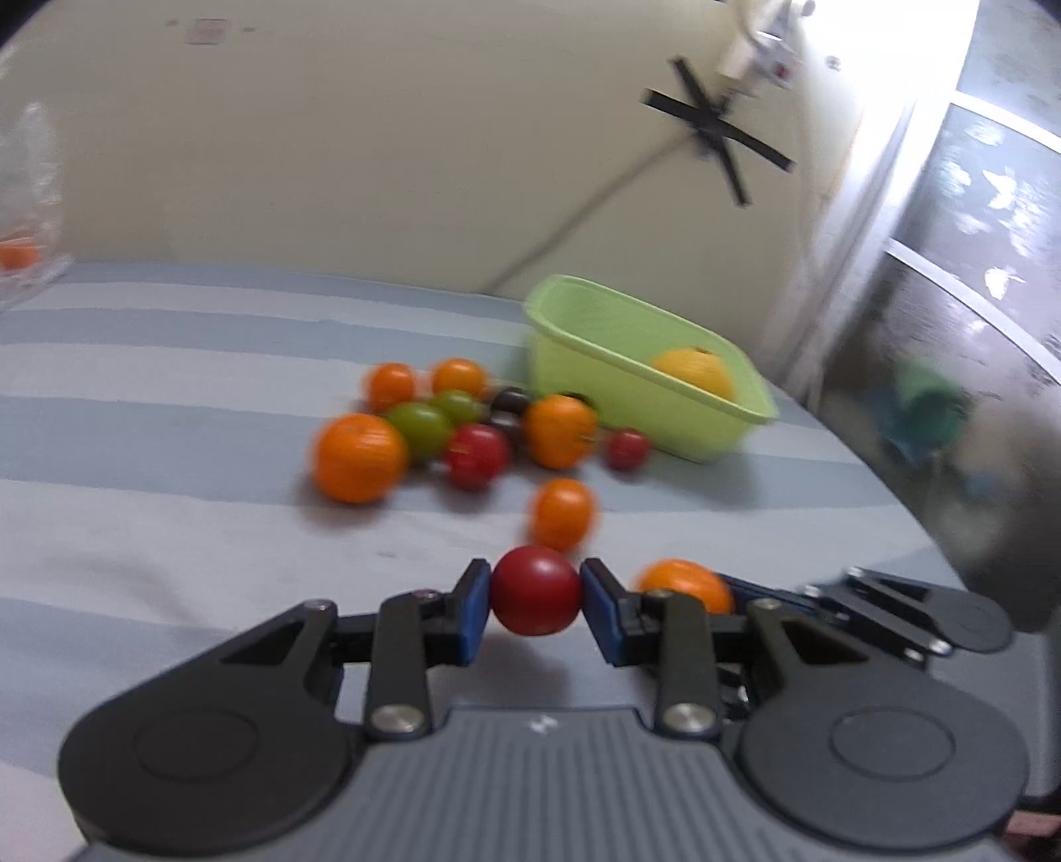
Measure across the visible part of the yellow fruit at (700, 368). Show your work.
Actual size: about 5.0 cm
Edge pixels: (664, 352), (733, 382)
Size in pixels = sqrt((733 - 664)^2 + (382 - 352)^2) = 75 px
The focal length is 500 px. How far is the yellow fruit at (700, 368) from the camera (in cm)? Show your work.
Distance from the camera = focal length * actual size / size in pixels = 500 * 5.0 / 75 = 33.3 cm
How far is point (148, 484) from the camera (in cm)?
15.7
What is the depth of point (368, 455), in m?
0.18
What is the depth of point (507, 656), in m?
0.17
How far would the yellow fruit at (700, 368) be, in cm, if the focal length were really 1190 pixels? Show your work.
Distance from the camera = focal length * actual size / size in pixels = 1190 * 5.0 / 75 = 79.3 cm
